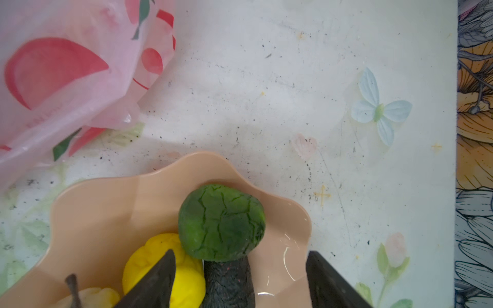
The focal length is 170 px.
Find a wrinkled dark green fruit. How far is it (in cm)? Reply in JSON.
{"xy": [221, 216], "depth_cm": 12.2}
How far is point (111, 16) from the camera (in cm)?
13.4
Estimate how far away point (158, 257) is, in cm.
13.7
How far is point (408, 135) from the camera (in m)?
0.276
